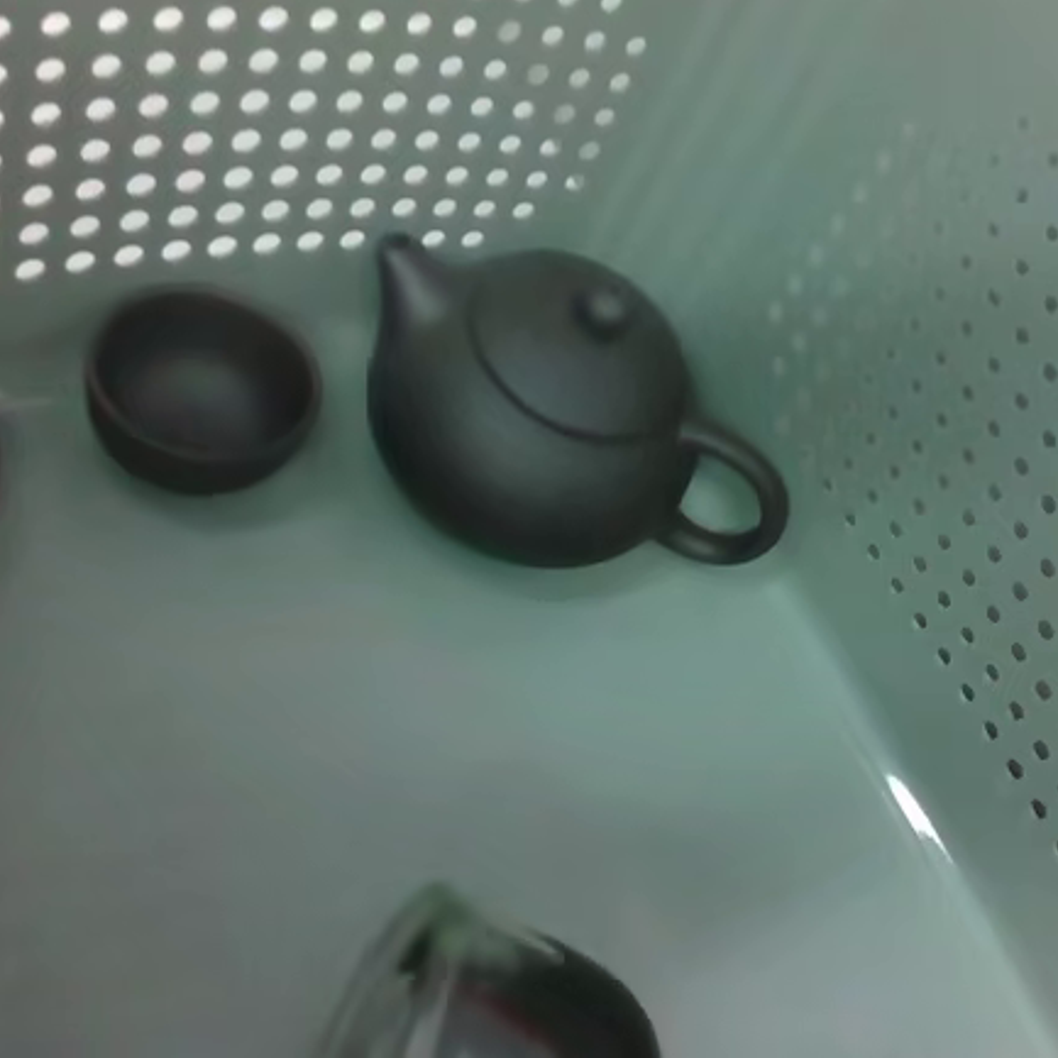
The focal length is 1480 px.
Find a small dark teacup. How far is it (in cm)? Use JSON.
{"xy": [206, 387], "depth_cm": 32.2}
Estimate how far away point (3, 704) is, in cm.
28.6
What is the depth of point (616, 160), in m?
0.36
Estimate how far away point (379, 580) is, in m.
0.33
